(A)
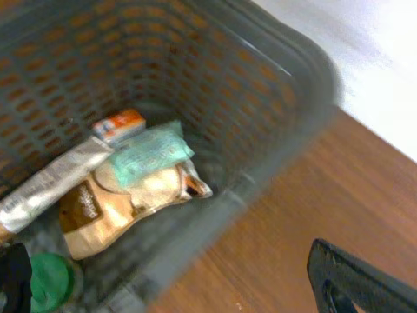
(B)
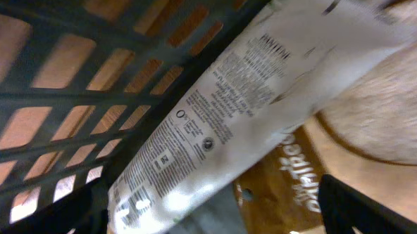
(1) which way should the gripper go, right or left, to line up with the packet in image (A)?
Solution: Left
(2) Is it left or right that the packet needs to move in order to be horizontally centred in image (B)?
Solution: Left
